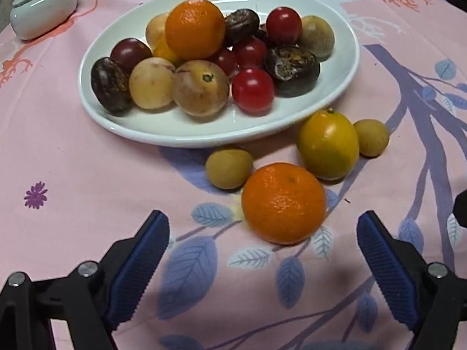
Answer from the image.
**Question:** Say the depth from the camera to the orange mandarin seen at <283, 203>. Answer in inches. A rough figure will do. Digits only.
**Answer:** 5

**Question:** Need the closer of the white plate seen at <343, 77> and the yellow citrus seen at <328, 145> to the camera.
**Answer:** yellow citrus

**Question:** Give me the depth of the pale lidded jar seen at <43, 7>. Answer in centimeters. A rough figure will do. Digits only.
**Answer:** 31

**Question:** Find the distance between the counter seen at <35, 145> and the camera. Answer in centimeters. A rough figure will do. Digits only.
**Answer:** 19

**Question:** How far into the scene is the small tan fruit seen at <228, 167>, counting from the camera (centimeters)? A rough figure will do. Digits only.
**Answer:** 16

